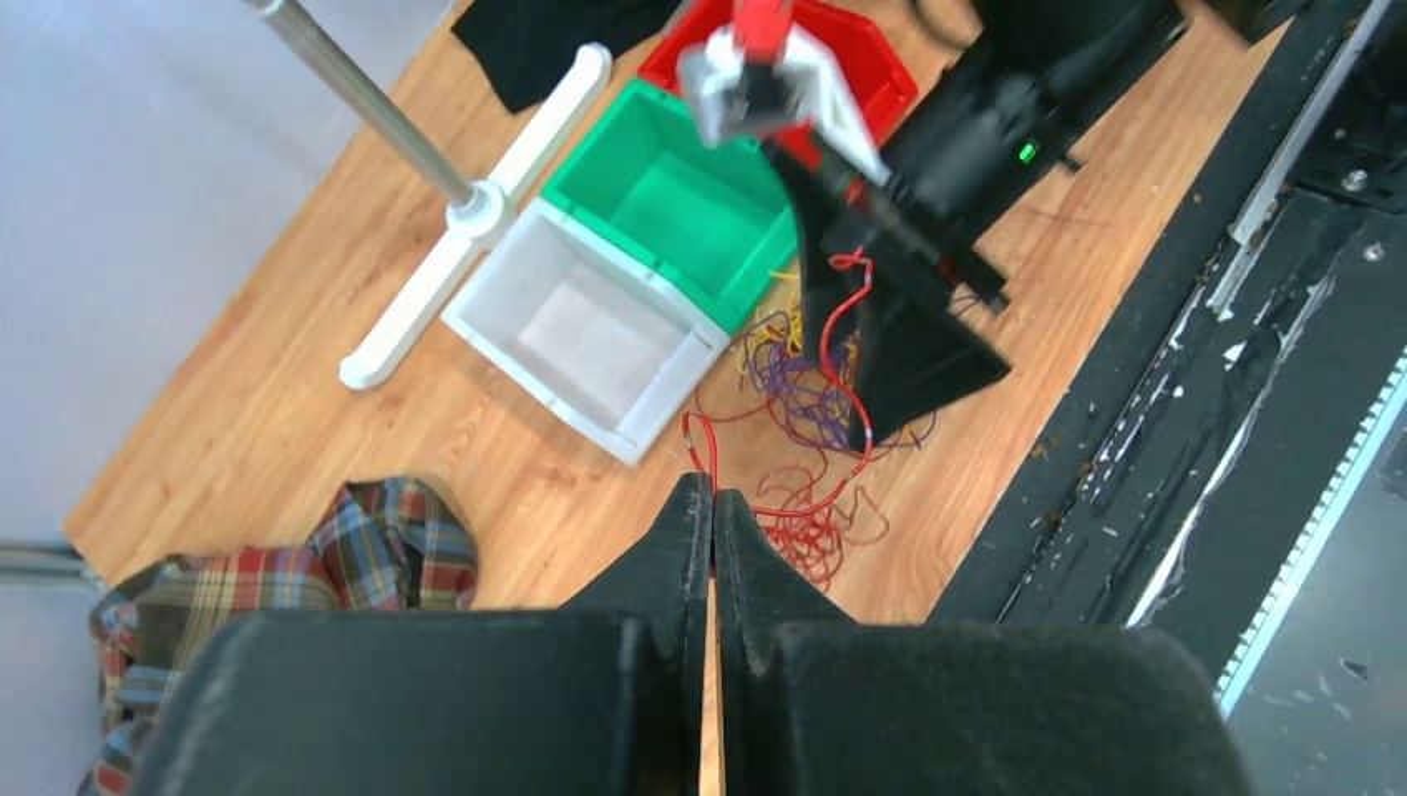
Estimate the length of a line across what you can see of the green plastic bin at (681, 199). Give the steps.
Physical span ≈ 18.3 cm
Edges: (593, 129), (782, 266)
Span in the image = sqrt((782 - 593)^2 + (266 - 129)^2) = 233 px
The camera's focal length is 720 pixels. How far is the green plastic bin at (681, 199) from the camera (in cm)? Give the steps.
Depth = focal length * physical span / span in the image = 720 * 18.3 / 233 = 56.5 cm
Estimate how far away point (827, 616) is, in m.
0.081
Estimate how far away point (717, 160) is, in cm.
56.4
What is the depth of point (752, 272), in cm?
52.6
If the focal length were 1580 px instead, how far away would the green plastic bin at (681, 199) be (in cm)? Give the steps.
Depth = focal length * physical span / span in the image = 1580 * 18.3 / 233 = 124.1 cm
